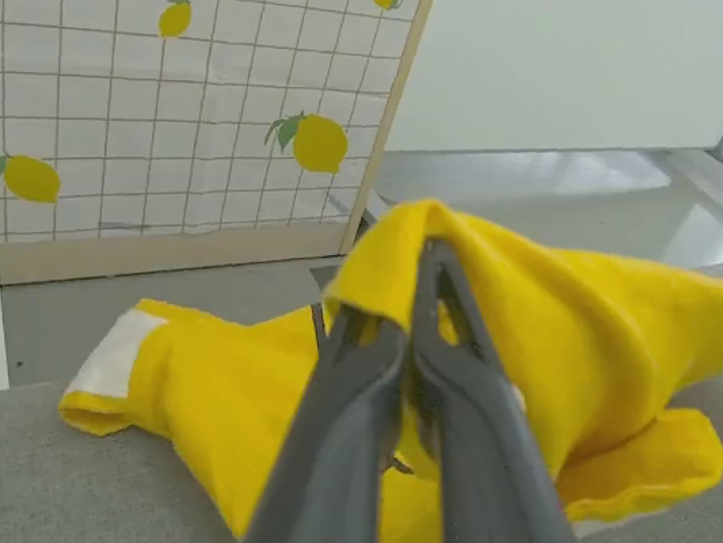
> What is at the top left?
It is a white panel with a grid pattern, lemon prints and a beige border.
> Estimate the camera's range to the spot at <41, 428>. Answer in cm.
About 29.1 cm
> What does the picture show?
A dark two-fingered gripper is pinching a yellow piece of fabric above a grey surface, with a lemon-patterned grid panel behind it.
> How much more distant from the viewpoint is the spot at <592, 207> than the point at <152, 390>? Answer in cm.
About 110.5 cm
> Along the viewing direction, how far away is the spot at <91, 517>? Answer in cm.
About 26.3 cm
> Who is nearer to the camera, the spot at <228, 155> or the spot at <140, 68>?
The spot at <140, 68>
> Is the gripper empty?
No, the gripper is holding some fabric.
